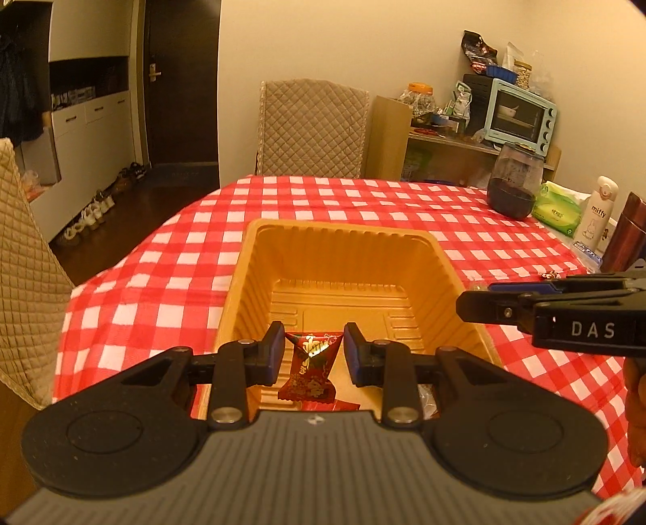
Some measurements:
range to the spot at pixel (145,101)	241.5 cm
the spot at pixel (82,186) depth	173.9 cm
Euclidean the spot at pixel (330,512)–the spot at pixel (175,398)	5.2 cm
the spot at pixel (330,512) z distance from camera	3.4 cm
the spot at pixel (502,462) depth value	3.8 cm
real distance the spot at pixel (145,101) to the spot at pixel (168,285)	305.8 cm
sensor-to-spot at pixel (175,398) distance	6.8 cm
